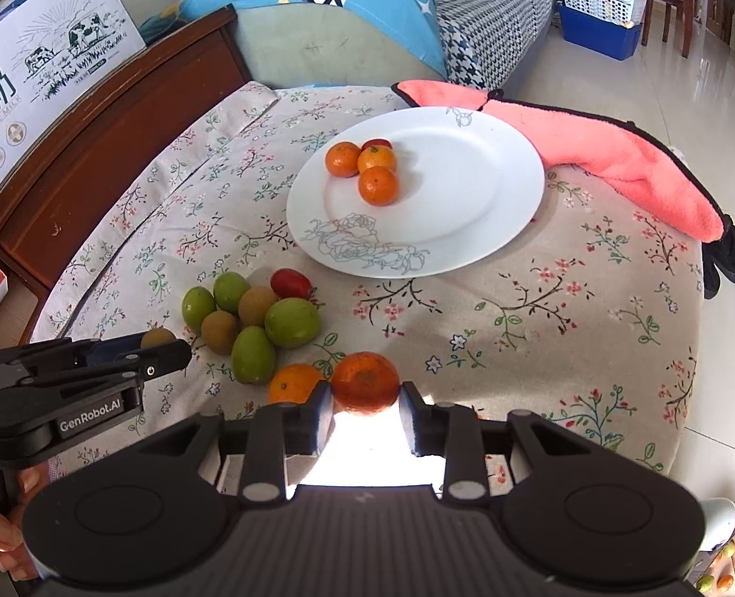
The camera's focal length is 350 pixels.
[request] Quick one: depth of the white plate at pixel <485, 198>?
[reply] 23.5 cm.
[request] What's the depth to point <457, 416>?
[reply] 8.9 cm.
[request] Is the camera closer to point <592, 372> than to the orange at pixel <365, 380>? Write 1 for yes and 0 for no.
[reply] 0
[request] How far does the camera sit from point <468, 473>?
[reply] 6.2 cm.
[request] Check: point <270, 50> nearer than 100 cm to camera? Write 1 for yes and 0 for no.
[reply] 1
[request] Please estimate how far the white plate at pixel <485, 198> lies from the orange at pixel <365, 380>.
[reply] 16.8 cm.
